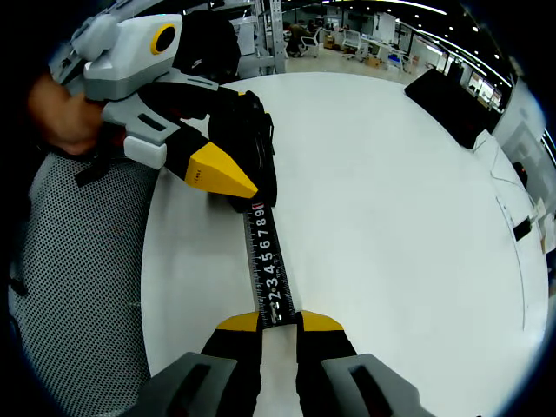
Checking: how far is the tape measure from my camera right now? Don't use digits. Four inches
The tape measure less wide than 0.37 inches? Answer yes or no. No
